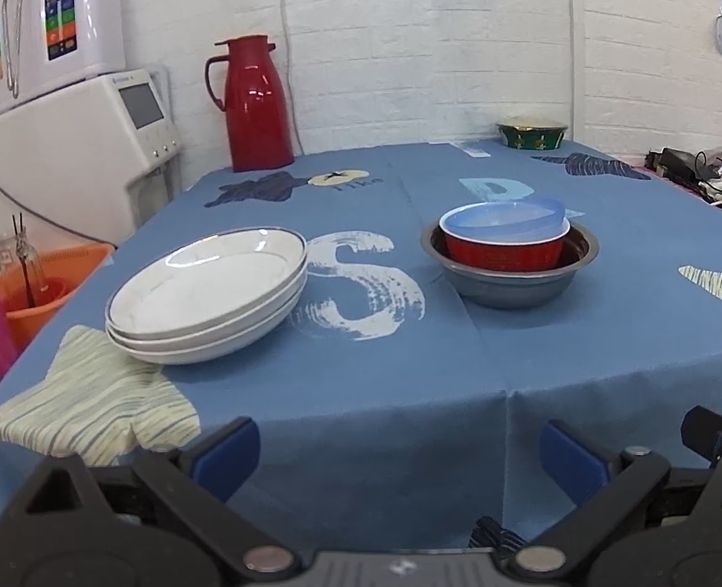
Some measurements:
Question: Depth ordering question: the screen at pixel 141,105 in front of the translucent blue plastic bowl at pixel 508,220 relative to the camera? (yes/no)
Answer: No.

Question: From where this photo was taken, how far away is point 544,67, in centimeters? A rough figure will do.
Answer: 95cm from the camera.

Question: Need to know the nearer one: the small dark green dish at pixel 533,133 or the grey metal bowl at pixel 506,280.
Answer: The grey metal bowl is closer to the camera.

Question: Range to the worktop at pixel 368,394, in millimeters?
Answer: That's 283mm.

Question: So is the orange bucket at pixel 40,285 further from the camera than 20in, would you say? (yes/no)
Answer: Yes.

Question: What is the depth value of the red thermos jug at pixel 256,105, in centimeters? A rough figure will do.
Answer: Roughly 89cm from the viewpoint.

